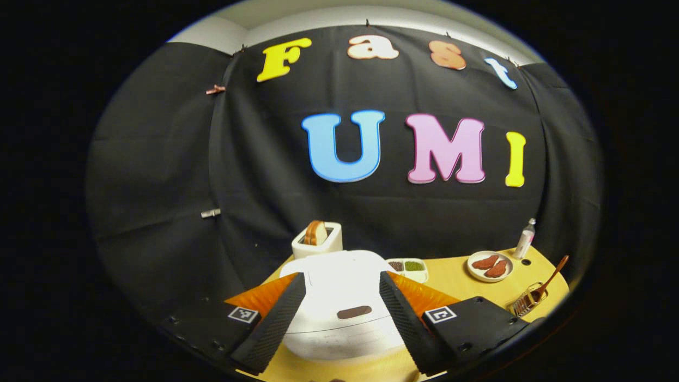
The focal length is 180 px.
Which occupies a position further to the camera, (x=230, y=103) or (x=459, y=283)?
(x=230, y=103)

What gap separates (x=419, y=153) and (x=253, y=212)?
0.755m

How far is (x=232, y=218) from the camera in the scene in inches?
29.02

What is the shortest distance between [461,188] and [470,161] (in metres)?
0.122

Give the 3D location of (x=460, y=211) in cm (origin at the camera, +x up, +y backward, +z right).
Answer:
(-8.4, -54.1, 46.0)

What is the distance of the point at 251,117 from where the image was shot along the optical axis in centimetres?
65.2

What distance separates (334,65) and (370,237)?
2.696 ft

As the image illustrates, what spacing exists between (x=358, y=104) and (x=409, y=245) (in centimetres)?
64.7

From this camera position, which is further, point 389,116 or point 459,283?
point 389,116

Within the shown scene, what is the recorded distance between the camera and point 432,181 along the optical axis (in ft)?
1.827

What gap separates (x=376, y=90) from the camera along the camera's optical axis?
544 mm

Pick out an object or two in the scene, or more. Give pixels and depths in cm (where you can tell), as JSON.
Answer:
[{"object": "white rice cooker", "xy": [339, 289]}, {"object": "toaster", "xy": [328, 246], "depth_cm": 50.7}]

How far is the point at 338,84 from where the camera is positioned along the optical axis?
0.564 metres

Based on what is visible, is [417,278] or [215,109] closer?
[417,278]

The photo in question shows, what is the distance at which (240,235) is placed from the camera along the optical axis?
0.752 metres

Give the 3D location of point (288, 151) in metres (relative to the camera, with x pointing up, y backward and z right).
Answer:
(0.181, -0.669, -0.207)

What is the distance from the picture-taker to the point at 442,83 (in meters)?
0.465

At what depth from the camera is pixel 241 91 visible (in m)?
0.635
